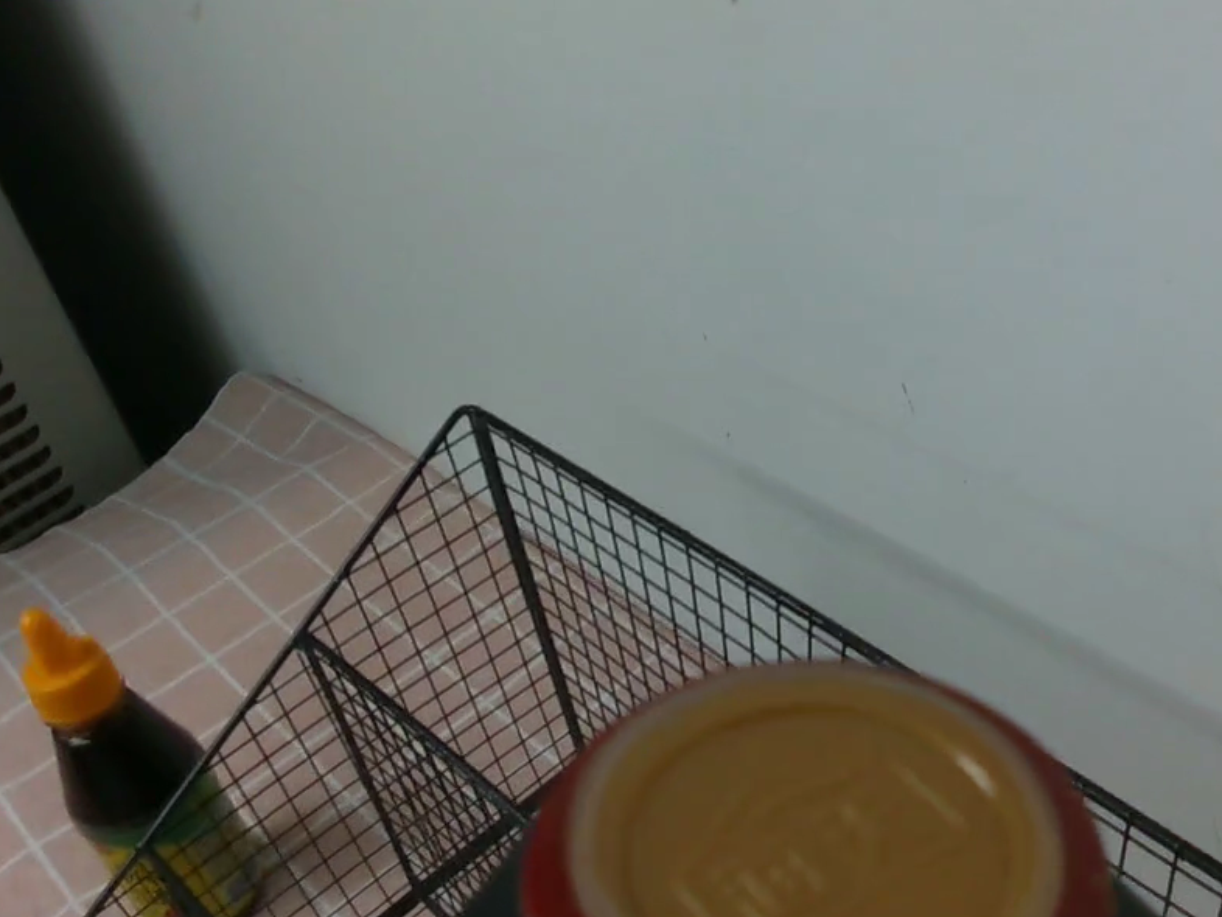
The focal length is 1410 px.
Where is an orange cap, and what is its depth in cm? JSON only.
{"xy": [69, 673], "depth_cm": 52.0}
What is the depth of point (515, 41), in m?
0.529
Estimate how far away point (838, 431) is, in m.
0.517
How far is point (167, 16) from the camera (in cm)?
73.1
